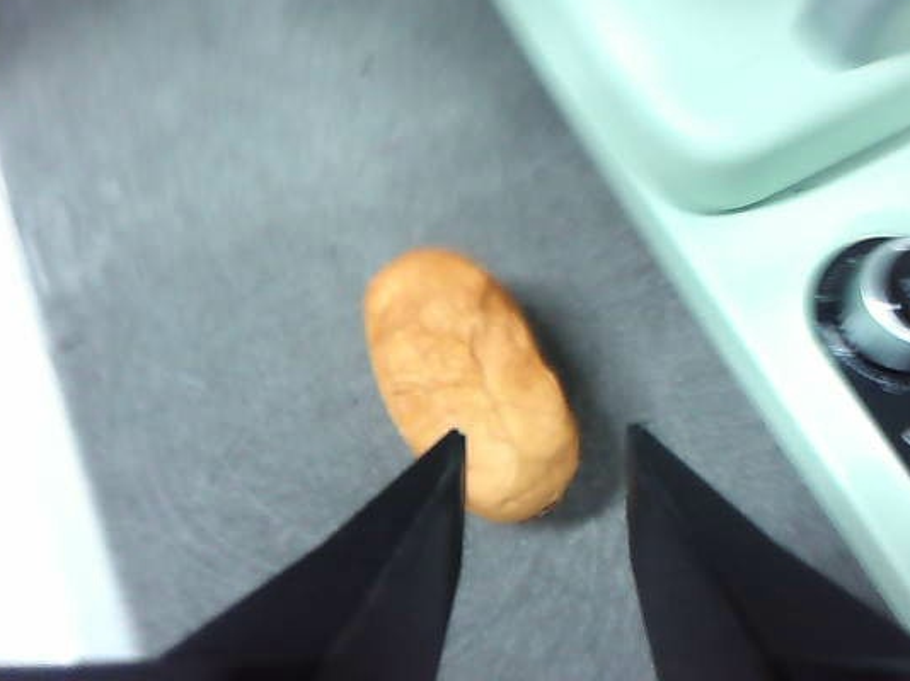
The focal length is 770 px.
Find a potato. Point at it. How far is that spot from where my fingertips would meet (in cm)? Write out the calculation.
Where the fingertips would meet: at (548, 454), depth ~ 12.3 cm
Potato: at (454, 356), depth ~ 23.4 cm
Ahead = object depth - fingertip depth = 23.4 - 12.3 = 11.1 cm
Right of the fingertips ~ -2.8 cm
Down from the fingertips ~ -0.3 cm
Distance = sqrt(ahead**2 + right**2 + down**2) = sqrt(11.1**2 + (-2.8)**2 + (-0.3)**2) = 11.5 cm
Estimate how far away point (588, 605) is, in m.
0.24
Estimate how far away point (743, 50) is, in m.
0.22
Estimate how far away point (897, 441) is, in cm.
20.7
